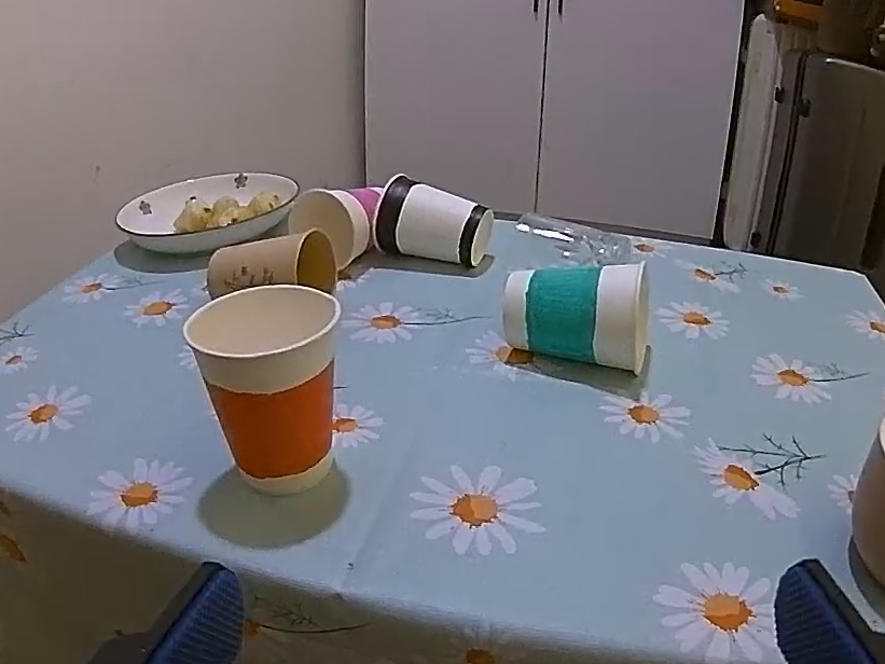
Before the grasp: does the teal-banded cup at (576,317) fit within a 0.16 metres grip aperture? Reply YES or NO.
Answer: YES
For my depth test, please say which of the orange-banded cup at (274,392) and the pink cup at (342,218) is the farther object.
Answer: I'd go with the pink cup.
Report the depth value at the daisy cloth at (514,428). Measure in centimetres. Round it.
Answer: About 39 centimetres from the camera.
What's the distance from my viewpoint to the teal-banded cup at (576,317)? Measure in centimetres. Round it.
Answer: The camera is 42 centimetres from the teal-banded cup at (576,317).
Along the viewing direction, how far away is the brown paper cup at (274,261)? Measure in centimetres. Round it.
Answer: That's 46 centimetres.
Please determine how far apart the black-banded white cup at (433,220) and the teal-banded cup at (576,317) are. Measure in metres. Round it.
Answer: Just about 0.20 metres.
